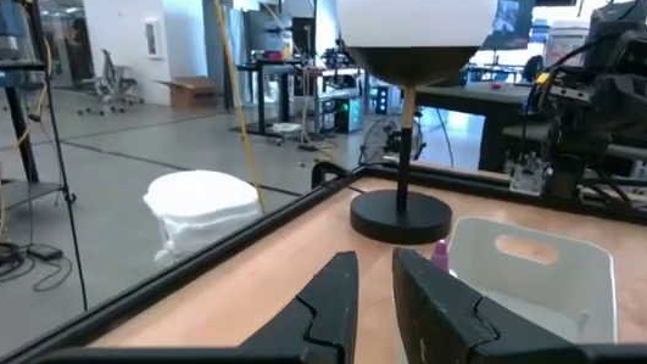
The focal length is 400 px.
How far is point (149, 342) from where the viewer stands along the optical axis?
345 mm

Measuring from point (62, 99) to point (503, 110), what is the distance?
665.3 centimetres

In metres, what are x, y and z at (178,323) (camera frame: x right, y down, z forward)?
(-0.136, 0.133, 0.370)

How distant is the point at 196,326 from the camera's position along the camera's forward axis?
0.366 metres

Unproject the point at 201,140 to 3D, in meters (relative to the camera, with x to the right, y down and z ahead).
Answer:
(-1.398, -0.474, 4.586)

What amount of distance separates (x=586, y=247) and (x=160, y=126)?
5434mm

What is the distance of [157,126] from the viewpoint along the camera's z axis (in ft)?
17.004

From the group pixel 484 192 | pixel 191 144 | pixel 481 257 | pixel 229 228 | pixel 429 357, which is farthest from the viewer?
pixel 191 144

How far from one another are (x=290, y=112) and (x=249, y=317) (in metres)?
4.831

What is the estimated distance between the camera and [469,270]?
1.370ft

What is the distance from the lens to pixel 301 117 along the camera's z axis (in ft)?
16.630

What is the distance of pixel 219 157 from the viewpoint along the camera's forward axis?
12.924 ft

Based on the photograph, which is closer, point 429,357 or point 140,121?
point 429,357

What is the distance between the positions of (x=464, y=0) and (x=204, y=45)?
254.19 inches

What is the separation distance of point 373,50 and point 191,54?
630.1 cm

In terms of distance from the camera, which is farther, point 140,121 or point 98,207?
point 140,121

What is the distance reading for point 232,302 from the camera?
1.318 feet

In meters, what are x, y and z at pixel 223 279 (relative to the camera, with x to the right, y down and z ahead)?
(-0.112, 0.110, 0.444)

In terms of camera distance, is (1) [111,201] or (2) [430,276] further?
(1) [111,201]

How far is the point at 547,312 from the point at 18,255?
257.4cm

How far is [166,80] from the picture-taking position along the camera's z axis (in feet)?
19.713

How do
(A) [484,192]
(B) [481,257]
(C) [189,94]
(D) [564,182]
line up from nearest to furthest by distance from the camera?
(B) [481,257], (D) [564,182], (A) [484,192], (C) [189,94]

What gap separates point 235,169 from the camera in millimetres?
3559
